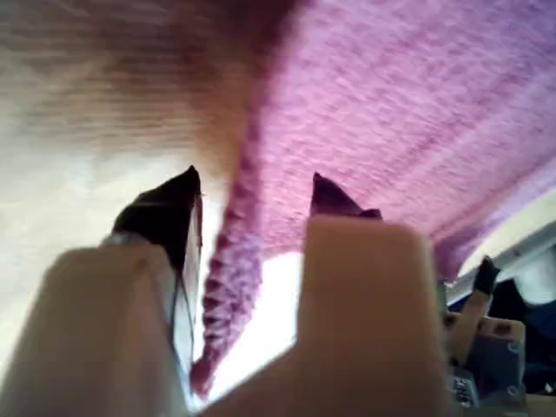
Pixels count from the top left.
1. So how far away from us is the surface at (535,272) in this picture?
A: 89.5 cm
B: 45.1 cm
A
